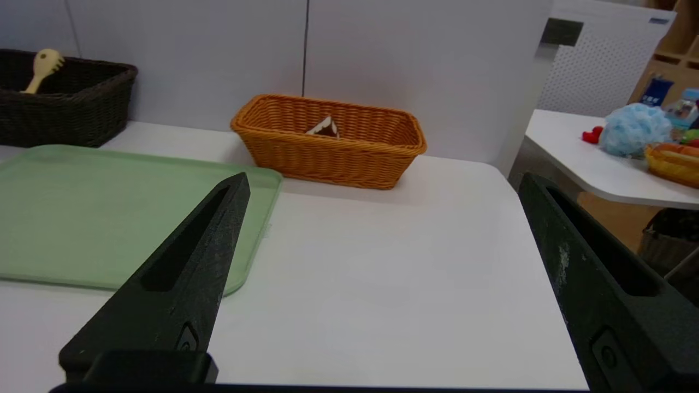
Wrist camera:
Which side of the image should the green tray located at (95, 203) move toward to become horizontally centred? Right.
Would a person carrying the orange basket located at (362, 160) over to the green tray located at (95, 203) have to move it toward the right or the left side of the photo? Left.
